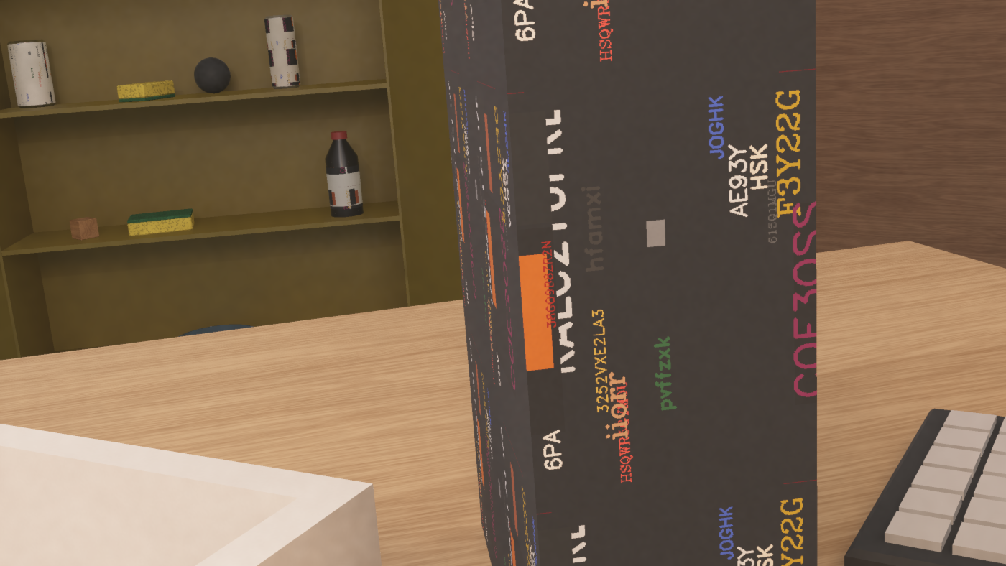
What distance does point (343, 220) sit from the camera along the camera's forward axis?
1994mm

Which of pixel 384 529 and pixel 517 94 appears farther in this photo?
pixel 384 529

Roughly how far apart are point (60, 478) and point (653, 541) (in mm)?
155

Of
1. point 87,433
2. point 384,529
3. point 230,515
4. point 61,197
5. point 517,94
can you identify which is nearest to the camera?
point 517,94

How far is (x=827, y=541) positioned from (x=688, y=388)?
173mm

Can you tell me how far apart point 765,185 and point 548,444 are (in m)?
0.07

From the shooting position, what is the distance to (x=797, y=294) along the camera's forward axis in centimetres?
21.0

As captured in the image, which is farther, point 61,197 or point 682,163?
point 61,197

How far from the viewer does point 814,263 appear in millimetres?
209

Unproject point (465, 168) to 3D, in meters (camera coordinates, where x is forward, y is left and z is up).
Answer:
(0.299, 0.010, 0.032)

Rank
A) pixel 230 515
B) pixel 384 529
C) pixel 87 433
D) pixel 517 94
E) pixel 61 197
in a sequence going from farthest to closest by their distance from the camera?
pixel 61 197 > pixel 87 433 > pixel 384 529 > pixel 230 515 > pixel 517 94

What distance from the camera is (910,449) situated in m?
0.39

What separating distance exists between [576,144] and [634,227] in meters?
0.02

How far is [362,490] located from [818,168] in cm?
248.9

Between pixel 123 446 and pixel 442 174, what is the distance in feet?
5.13

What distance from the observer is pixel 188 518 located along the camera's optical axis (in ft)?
0.84

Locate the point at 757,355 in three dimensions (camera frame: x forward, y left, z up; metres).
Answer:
(0.212, -0.050, -0.014)

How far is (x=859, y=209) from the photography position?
253.9 centimetres

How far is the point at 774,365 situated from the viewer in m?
0.21

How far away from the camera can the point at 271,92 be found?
192.7 cm

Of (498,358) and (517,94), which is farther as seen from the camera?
(498,358)

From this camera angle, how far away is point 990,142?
7.621 ft

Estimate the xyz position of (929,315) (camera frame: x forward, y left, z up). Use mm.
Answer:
(595, -236, -18)
